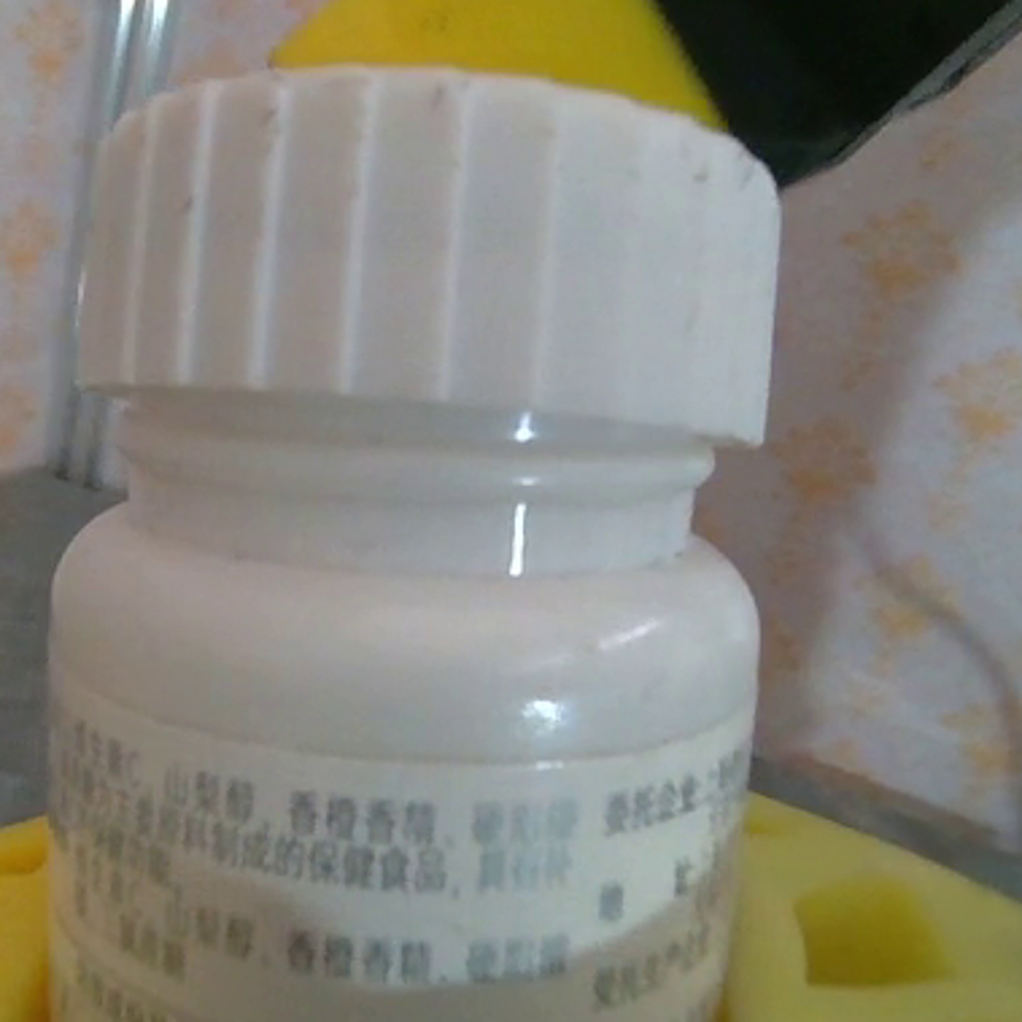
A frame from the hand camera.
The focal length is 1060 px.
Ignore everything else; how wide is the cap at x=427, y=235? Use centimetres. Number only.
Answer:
1.5
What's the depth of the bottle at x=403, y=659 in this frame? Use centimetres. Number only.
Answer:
4.9
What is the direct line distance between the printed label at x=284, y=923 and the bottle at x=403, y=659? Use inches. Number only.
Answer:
0.6
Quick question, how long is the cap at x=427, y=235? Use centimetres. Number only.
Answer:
3.8
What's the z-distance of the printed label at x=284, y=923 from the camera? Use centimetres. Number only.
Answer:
5.0
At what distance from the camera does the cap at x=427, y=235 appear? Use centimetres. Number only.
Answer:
4.6
